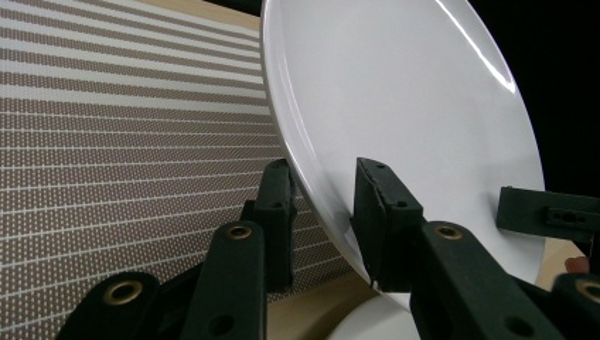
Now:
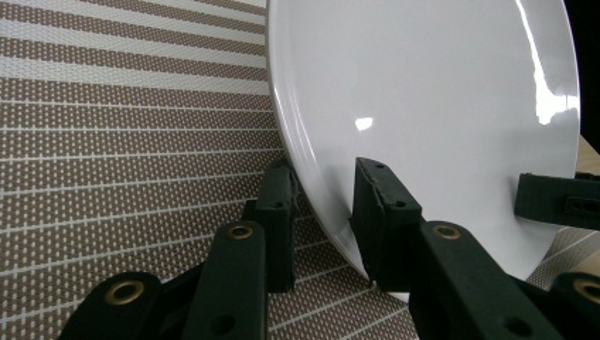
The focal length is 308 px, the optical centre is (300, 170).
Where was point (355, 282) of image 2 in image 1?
hidden
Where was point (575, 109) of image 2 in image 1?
[427, 117]
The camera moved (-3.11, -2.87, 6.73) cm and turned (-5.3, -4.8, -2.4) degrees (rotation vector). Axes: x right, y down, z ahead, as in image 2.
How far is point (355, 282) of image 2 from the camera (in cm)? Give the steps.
Same point in image 1: hidden, so can't triangulate
Depth by eye ≈ 13.5 cm
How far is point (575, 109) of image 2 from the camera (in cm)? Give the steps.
Same point in image 1: (427, 117)
Lens distortion: small
Corrected for the turn = (427, 117) rotated by (5.3, 4.8, 2.4) degrees = (464, 91)
Disparity in x = 464 − 575 = -111 px
Pixels from centre = 464 − 300 = 164 px
Depth = (focal length × move right − pixels from centre × move ahead) ÷ disparity = (308 × (-3.11) − 164 × 6.73) ÷ (-111) = (-957.88 − 1103.72) ÷ (-111) = -2061.6 ÷ (-111) = 18.6 cm
